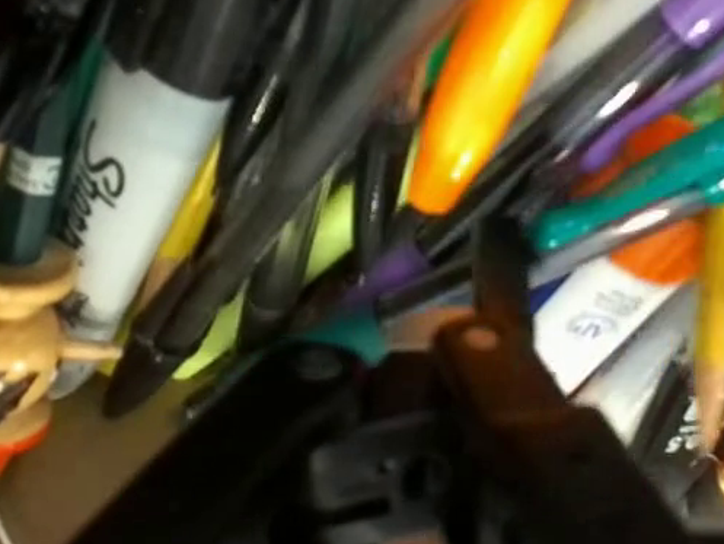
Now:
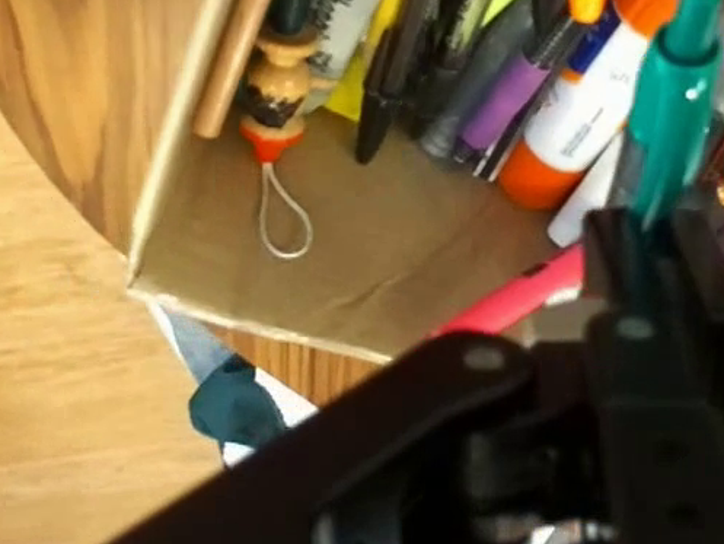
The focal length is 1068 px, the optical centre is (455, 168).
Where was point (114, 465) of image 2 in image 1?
out of view
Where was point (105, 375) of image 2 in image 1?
out of view
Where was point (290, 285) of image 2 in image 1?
out of view
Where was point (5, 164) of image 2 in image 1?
out of view
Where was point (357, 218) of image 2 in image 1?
out of view
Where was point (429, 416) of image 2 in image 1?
on the gripper
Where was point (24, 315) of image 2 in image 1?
out of view
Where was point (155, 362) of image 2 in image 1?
out of view
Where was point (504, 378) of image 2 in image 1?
on the gripper
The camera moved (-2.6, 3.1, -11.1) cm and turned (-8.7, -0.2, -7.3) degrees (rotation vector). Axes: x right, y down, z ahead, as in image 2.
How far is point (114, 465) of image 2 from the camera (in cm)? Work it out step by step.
Match in image 1: out of view, so can't triangulate
Depth ≈ 210.1 cm
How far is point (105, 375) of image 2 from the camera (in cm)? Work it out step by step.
Match in image 1: out of view, so can't triangulate
Depth ≈ 192.3 cm
